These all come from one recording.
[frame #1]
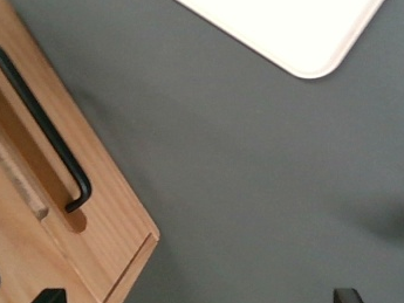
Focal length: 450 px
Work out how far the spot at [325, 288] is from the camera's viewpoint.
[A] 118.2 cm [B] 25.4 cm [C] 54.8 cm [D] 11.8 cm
[C] 54.8 cm
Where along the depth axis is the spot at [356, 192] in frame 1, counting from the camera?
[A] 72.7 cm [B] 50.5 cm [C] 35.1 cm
[B] 50.5 cm
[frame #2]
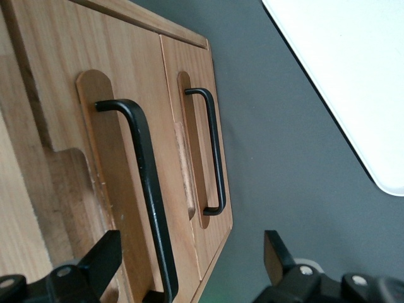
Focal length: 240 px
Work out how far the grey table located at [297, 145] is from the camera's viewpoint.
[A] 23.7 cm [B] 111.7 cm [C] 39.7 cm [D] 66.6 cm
[C] 39.7 cm
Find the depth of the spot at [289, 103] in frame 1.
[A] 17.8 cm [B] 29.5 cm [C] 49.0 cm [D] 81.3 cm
[C] 49.0 cm
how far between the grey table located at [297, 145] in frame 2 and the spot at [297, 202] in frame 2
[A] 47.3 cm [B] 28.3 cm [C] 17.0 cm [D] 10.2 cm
[D] 10.2 cm
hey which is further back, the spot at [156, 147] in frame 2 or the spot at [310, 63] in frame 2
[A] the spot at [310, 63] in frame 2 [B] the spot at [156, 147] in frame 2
[A] the spot at [310, 63] in frame 2
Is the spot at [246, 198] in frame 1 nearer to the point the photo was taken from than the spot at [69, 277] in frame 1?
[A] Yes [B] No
[B] No
